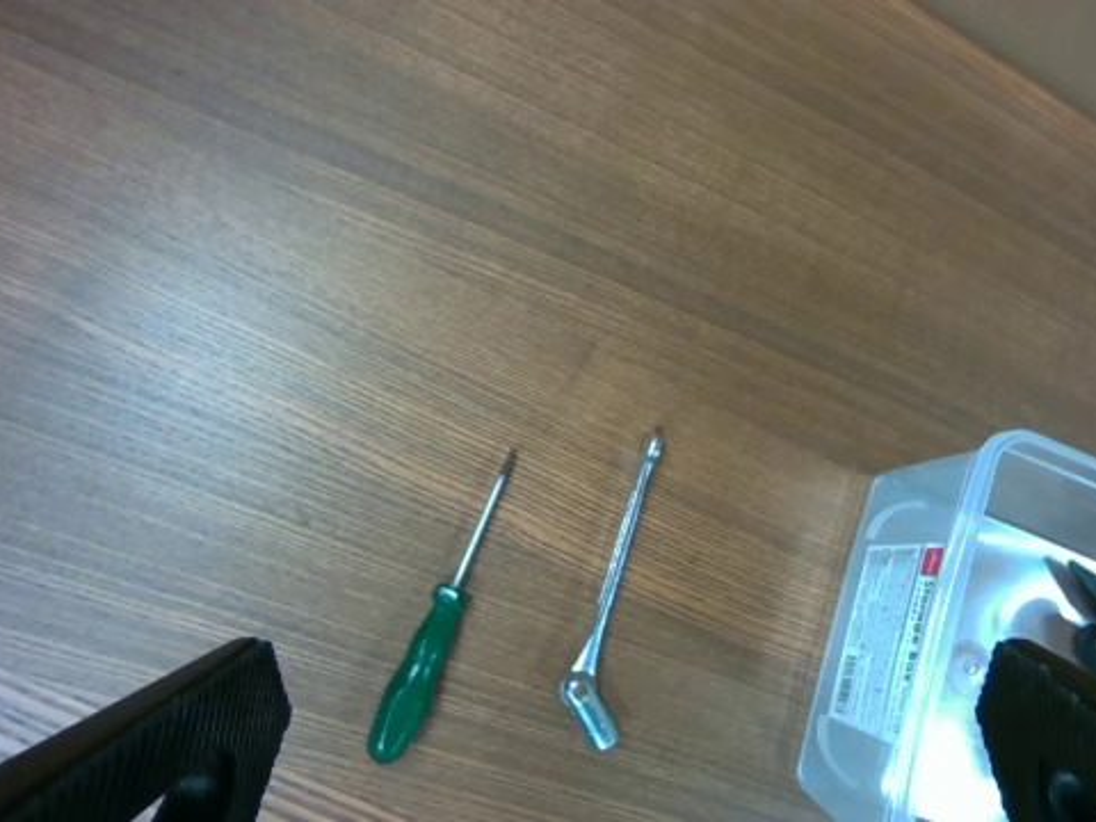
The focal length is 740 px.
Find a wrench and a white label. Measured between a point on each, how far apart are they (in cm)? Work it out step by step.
Wrench: pixel (578, 692), depth ≈ 32.5 cm
White label: pixel (903, 567), depth ≈ 31.8 cm
Offset in the image plane ≈ 15.1 cm
Depth offset = 32.5 − 31.8 = 0.7 cm
Distance = √(offset in the image plane² + depth offset²) = √(15.1² + 0.7²) = 15.1 cm
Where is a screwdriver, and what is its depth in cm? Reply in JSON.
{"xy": [405, 704], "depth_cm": 30.4}
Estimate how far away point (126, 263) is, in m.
0.31
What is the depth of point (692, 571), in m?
0.36
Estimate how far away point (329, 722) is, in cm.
30.6
